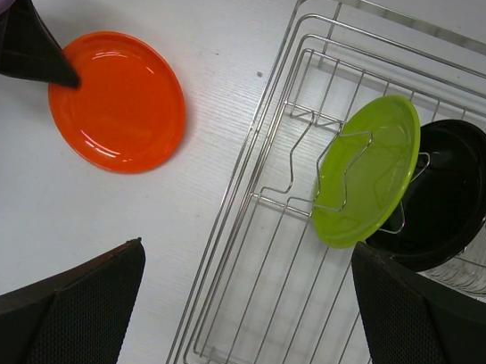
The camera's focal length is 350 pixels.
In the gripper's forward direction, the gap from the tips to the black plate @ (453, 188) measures 12.4 centimetres.
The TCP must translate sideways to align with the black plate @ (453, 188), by 17.2 centimetres to the right.
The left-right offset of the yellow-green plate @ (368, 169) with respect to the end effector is 10.2 centimetres to the right.
